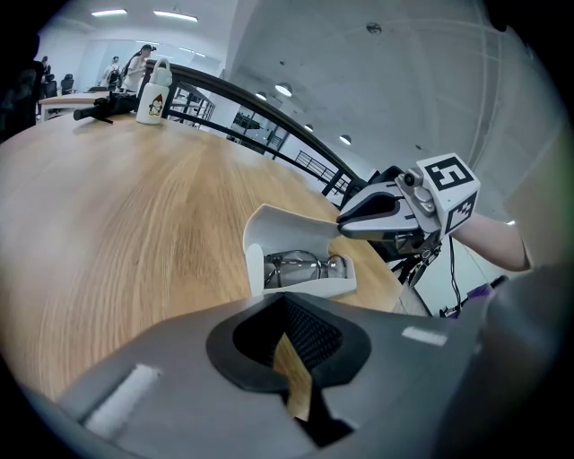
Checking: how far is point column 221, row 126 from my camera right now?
64 cm
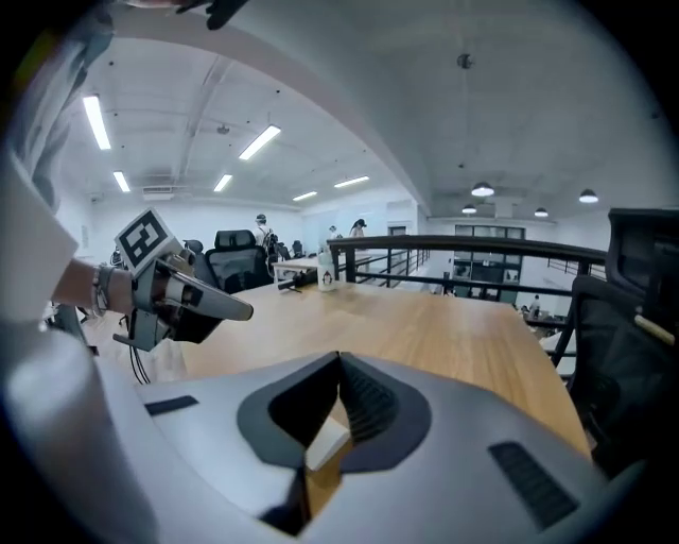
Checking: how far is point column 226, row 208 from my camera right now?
472 cm
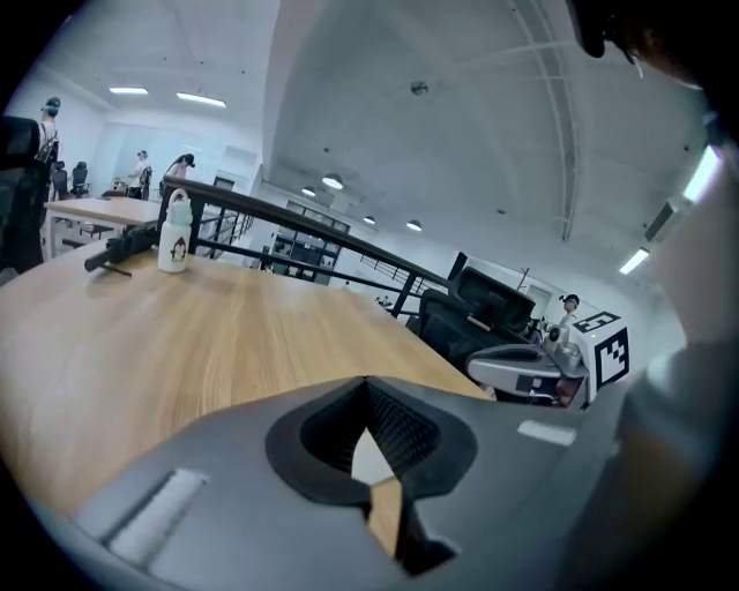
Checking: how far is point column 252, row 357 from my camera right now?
26 cm
